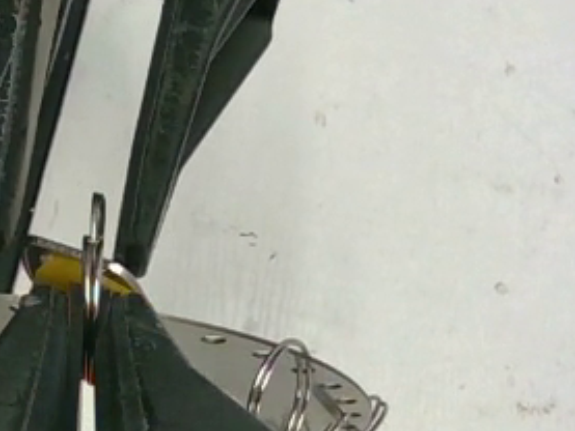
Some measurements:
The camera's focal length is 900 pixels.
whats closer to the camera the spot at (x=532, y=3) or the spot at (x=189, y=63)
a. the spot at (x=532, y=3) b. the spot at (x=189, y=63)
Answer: b.
